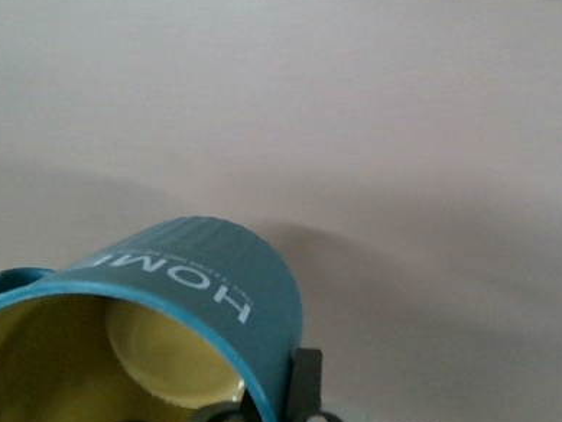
So how far away from us is the point at <179, 152> in this picture? Use centimeters. Format: JSON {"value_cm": 28}
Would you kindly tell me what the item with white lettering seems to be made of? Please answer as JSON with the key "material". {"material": "ceramic"}
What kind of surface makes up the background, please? A plain, pale greyish surface
Report the depth value at the cup near <80, 379>. Use centimeters. Format: JSON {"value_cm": 18}
Need depth of the point at <522, 325> from the camera. Use centimeters. Format: JSON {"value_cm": 27}
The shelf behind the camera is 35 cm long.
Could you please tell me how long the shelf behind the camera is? The shelf behind the camera is 35 cm long.
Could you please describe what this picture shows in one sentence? A teal mug with a yellow interior and the word "HOME" on its side is seen tilted at the lower left, with a dark gripper at its rim, against a plain pale surface.
